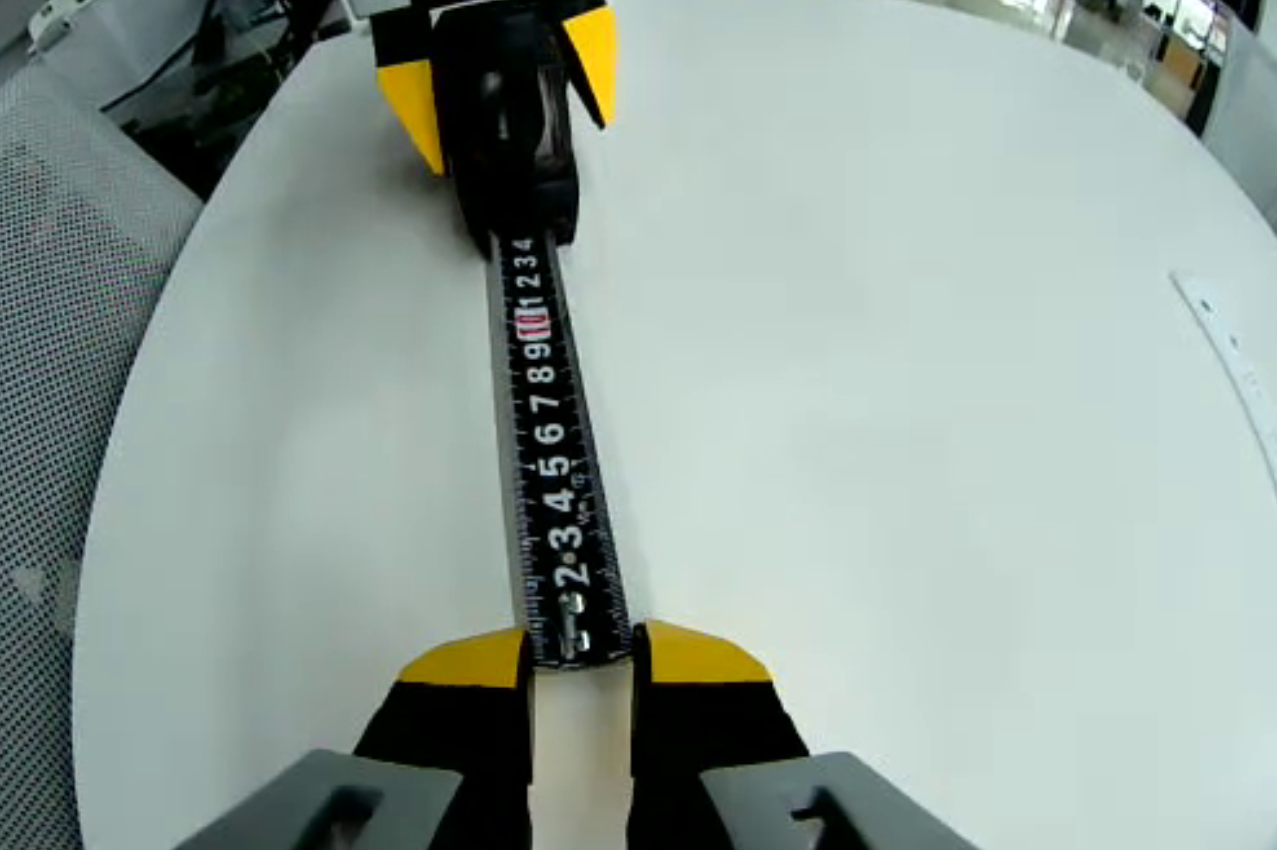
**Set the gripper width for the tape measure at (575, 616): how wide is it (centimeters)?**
Approx. 2.4 cm.

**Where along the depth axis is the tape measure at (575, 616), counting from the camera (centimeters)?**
Approx. 11.6 cm.

